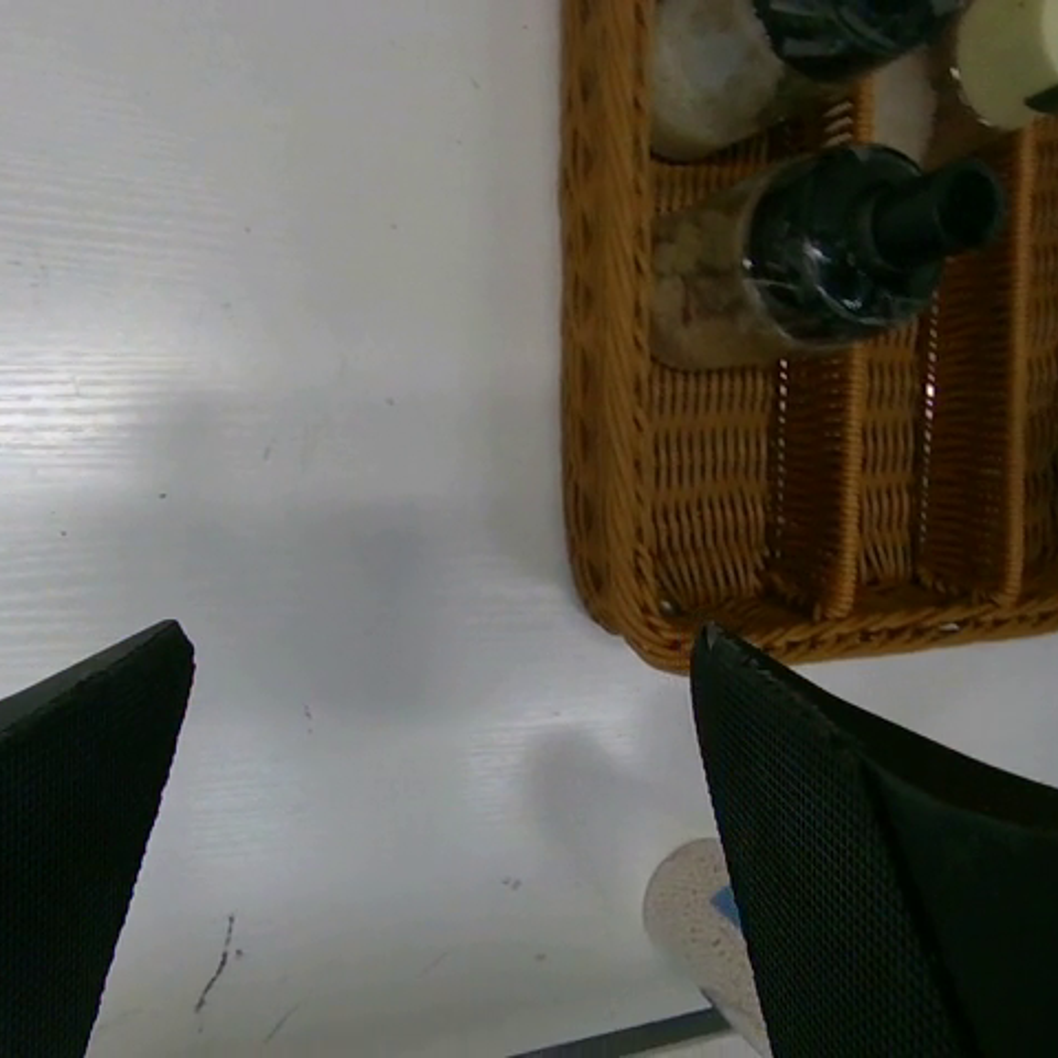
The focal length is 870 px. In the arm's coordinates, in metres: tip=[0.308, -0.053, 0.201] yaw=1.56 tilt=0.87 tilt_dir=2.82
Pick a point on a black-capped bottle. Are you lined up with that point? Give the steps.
Black-capped bottle: at (818, 254)
Going straight down, the gripper lands at: (286, 546)
Offset right in the image ≈ 0.138 m
Offset up in the image ≈ 0.093 m
Image right, in the arm's axes = (cos(yaw), sin(yaw)) = (cos(1.56), sin(1.56)) = (0.011, 1.000)
Image up, in the arm's axes = (-sin(yaw), cos(yaw)) = (-1.000, 0.011)
Move = offset right × image right + offset up × image up = 0.138 × (0.011, 1.000) + 0.093 × (-1.000, 0.011) = (-0.091, 0.139) m
Goal = tip + move = (0.308, -0.053) + (-0.091, 0.139) = (0.217, 0.086) m
Length of the move = √((-0.091)² + 0.139²) = 0.166 m
Lined up (within 0.02 m)? 0.166 ≥ 0.02, so no
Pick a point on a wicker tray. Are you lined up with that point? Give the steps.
Wicker tray: at (957, 479)
Going straight down, the gripper lands at: (286, 546)
Offset right in the image ≈ 0.295 m
Offset up in the image ≈ 0.028 m
Image right, in the arm's axes = (cos(yaw), sin(yaw)) = (cos(1.56), sin(1.56)) = (0.011, 1.000)
Image up, in the arm's axes = (-sin(yaw), cos(yaw)) = (-1.000, 0.011)
Move = offset right × image right + offset up × image up = 0.295 × (0.011, 1.000) + 0.028 × (-1.000, 0.011) = (-0.025, 0.295) m
Goal = tip + move = (0.308, -0.053) + (-0.025, 0.295) = (0.283, 0.242) m
Length of the move = √((-0.025)² + 0.295²) = 0.296 m
Lined up (within 0.02 m)? 0.296 ≥ 0.02, so no
